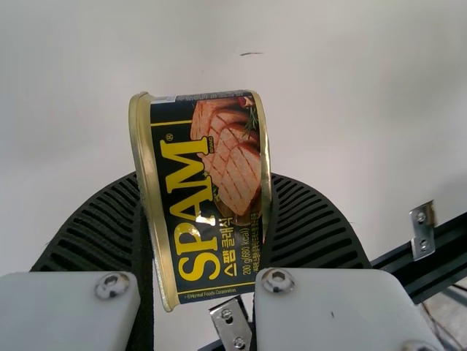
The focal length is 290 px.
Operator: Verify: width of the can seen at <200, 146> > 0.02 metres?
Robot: yep
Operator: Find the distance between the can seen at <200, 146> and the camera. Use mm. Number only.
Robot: 102
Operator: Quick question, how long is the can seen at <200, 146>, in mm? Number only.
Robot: 80
